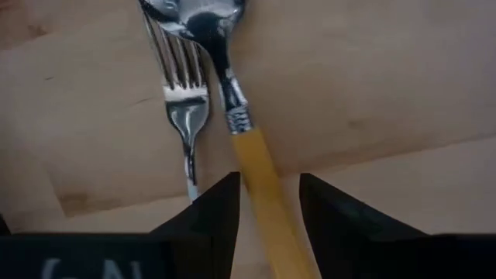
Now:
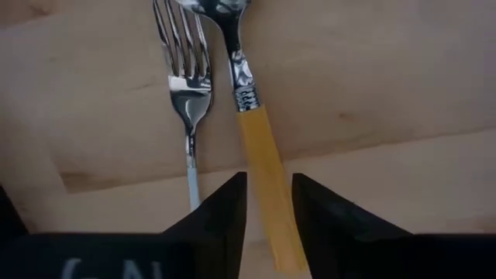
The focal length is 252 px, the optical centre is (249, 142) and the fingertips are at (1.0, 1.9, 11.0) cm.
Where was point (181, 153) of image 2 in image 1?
[181, 170]
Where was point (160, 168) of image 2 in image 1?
[160, 187]
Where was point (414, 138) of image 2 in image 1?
[434, 145]
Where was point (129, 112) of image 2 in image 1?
[126, 129]
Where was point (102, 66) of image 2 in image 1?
[99, 82]
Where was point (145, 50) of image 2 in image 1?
[141, 65]
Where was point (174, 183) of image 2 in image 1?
[175, 203]
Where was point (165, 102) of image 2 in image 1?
[162, 116]
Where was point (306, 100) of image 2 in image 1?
[309, 107]
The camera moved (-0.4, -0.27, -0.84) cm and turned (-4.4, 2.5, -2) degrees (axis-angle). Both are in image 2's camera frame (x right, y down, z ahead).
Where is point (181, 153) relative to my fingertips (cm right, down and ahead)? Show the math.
Same point in image 1: (181, 170)
Lens distortion: small
Corrected for the turn = (181, 170) rotated by (4.4, -2.5, 2) degrees = (169, 148)
Shift in x = 169 - 181 = -12 px
Pixels from centre = 169 - 249 = -80 px
Depth = (focal length * move right - pixels from centre * move ahead) / shift = (252 * (-0.4) - (-80) * (-0.84)) / (-12) = (-100.8 - 67.2) / (-12) = -168 / (-12) = 14.0 cm
Right of the camera = (x - centre x) * depth / focal length = (181 - 249) * 14.0 / 252 = -3.8 cm
Down from the camera = (y - centre y) * depth / focal length = (153 - 142) * 14.0 / 252 = 0.6 cm
Offset = (right, down, depth) - fingertips = (-3.8, 0.6, 14.0) - (1.0, 1.9, 11.0) = (-4.8, -1.3, 3.0) cm
Between the fingers? no
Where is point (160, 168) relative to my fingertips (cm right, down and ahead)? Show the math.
Same point in image 1: (160, 187)
Lens distortion: small
Corrected for the turn = (160, 187) rotated by (4.4, -2.5, 2) degrees = (147, 165)
Shift in x = 147 - 160 = -13 px
Pixels from centre = 147 - 249 = -102 px
Depth = (focal length * move right - pixels from centre * move ahead) / shift = (252 * (-0.4) - (-102) * (-0.84)) / (-13) = (-100.8 - 85.68) / (-13) = -186.48 / (-13) = 14.3 cm
Right of the camera = (x - centre x) * depth / focal length = (160 - 249) * 14.3 / 252 = -5.1 cm
Down from the camera = (y - centre y) * depth / focal length = (168 - 142) * 14.3 / 252 = 1.5 cm
Offset = (right, down, depth) - fingertips = (-5.1, 1.5, 14.3) - (1.0, 1.9, 11.0) = (-6.1, -0.4, 3.3) cm
Between the fingers? no
